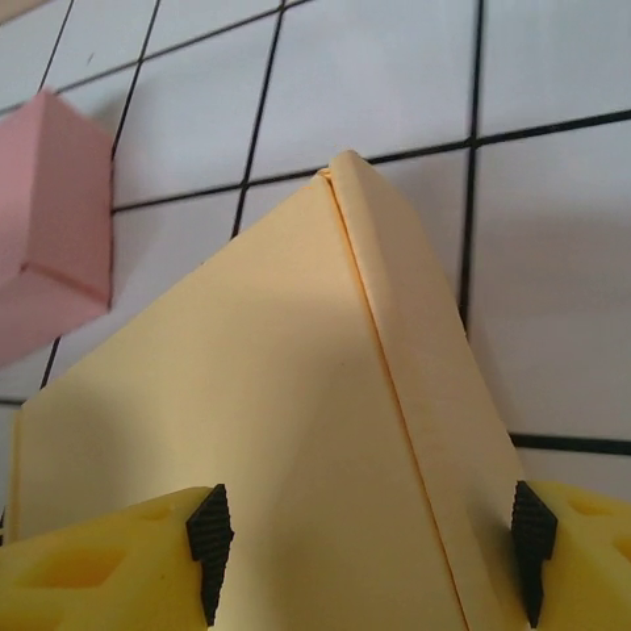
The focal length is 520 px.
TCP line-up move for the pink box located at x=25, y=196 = left by 145 mm, up by 22 mm
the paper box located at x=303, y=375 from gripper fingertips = 32 mm
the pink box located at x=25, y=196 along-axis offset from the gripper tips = 153 mm
